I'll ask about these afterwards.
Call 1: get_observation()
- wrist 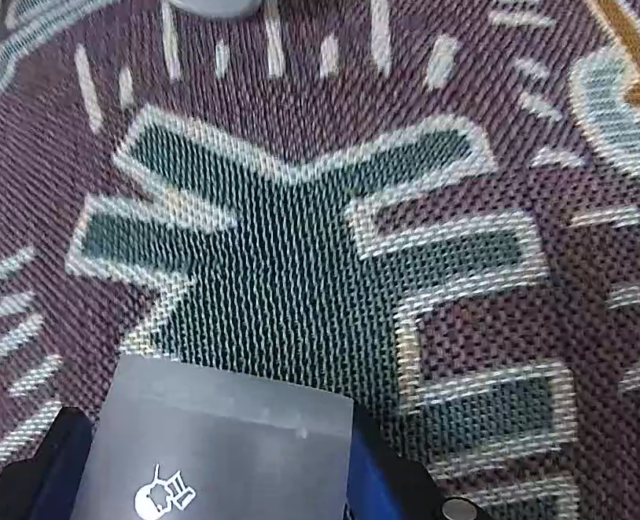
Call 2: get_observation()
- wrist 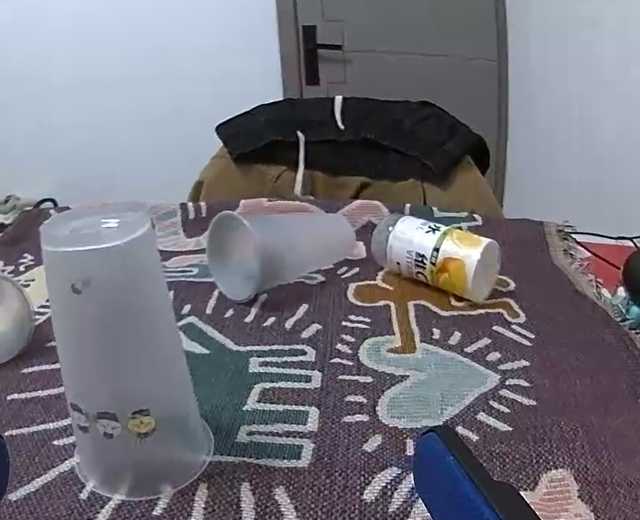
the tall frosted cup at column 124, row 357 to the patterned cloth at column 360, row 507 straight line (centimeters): 14.7
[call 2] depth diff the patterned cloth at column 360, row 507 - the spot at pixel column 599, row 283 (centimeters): -27.3
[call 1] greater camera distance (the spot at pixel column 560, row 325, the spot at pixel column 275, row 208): spot at pixel column 275, row 208
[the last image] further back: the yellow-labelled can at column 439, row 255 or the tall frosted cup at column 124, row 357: yellow-labelled can
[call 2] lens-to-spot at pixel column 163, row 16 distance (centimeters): 165.0
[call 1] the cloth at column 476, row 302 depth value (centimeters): 13.2
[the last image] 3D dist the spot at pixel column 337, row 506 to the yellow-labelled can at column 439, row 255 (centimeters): 28.0
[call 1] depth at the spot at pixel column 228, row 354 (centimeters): 14.1
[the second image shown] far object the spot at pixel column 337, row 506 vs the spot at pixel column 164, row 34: spot at pixel column 164, row 34
